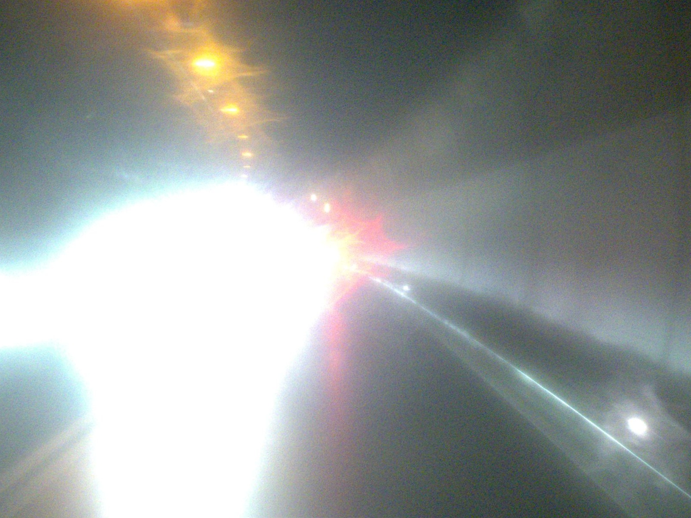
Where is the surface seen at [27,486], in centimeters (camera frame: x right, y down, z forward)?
(-191, 136, 896)

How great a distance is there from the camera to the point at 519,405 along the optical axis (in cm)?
1323

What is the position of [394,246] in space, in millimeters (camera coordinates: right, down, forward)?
(961, -241, 29510)

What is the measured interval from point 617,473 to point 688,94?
577 centimetres

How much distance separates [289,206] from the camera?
29615mm

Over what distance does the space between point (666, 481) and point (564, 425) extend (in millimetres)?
3048

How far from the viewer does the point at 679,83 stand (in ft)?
47.2

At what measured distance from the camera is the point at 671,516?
26.1 feet

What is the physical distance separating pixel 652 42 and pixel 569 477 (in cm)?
694

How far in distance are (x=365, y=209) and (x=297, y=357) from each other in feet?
10.6

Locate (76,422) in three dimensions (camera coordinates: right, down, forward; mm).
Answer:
(-2084, 1260, 11514)

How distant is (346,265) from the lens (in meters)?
29.6

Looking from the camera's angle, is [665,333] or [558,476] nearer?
[558,476]

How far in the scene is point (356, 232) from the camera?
2962 centimetres

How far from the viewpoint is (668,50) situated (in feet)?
49.4

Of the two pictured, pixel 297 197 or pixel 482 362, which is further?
pixel 297 197

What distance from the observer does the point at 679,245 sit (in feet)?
49.0

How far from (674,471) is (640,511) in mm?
924

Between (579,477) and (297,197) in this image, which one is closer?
(579,477)

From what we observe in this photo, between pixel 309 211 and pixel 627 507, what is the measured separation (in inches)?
839

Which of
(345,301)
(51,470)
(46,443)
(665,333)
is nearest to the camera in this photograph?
(51,470)

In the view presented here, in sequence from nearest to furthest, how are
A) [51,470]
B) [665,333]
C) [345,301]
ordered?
[51,470]
[665,333]
[345,301]

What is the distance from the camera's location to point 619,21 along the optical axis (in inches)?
685
